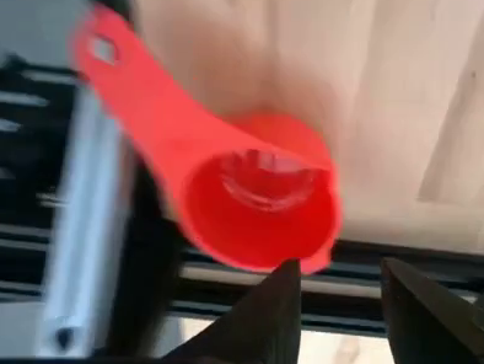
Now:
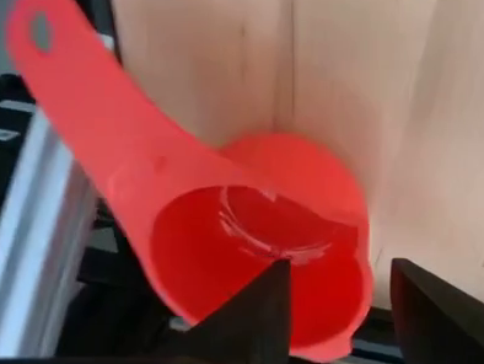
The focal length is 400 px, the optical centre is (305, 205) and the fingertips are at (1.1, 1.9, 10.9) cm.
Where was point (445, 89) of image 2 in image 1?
[382, 74]
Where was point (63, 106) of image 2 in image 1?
[126, 105]
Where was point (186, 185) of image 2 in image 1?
[210, 151]
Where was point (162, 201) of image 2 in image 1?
[197, 161]
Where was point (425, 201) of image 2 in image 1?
[373, 153]
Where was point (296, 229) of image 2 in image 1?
[284, 182]
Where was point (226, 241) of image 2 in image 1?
[230, 197]
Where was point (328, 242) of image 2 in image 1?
[308, 189]
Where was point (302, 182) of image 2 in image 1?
[288, 144]
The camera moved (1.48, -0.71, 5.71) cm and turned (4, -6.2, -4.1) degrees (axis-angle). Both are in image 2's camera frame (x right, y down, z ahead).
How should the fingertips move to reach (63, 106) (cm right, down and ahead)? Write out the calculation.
In image 1: (126, 105)
Lens distortion: small
Corrected for the turn = (126, 105) rotated by (-4, 6.2, 4.1) degrees = (184, 127)
Shift in x = 184 - 63 = 121 px
Pixels from centre = 184 - 305 = -121 px
Depth = (focal length * move right - pixels from centre * move ahead) / shift = (400 * 1.48 - (-121) * 5.71) / 121 = (592 - (-690.91)) / 121 = 1282.91 / 121 = 10.6 cm
Right of the camera = (x - centre x) * depth / focal length = (63 - 305) * 10.6 / 400 = -6.4 cm
Down from the camera = (y - centre y) * depth / focal length = (106 - 205) * 10.6 / 400 = -2.6 cm
Offset = (right, down, depth) - fingertips = (-6.4, -2.6, 10.6) - (1.1, 1.9, 10.9) = (-7.5, -4.5, -0.3) cm
Between the fingers? no
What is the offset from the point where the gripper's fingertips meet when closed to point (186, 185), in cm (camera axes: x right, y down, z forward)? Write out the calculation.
In image 1: (210, 151)
Lens distortion: small
Corrected for the turn = (210, 151) rotated by (-4, 6.2, 4.1) degrees = (258, 175)
Shift in x = 258 - 186 = 72 px
Pixels from centre = 258 - 305 = -47 px
Depth = (focal length * move right - pixels from centre * move ahead) / shift = (400 * 1.48 - (-47) * 5.71) / 72 = (592 - (-268.37)) / 72 = 860.37 / 72 = 11.9 cm
Right of the camera = (x - centre x) * depth / focal length = (186 - 305) * 11.9 / 400 = -3.5 cm
Down from the camera = (y - centre y) * depth / focal length = (185 - 205) * 11.9 / 400 = -0.6 cm
Offset = (right, down, depth) - fingertips = (-3.5, -0.6, 11.9) - (1.1, 1.9, 10.9) = (-4.6, -2.5, 1.0) cm
Between the fingers? no
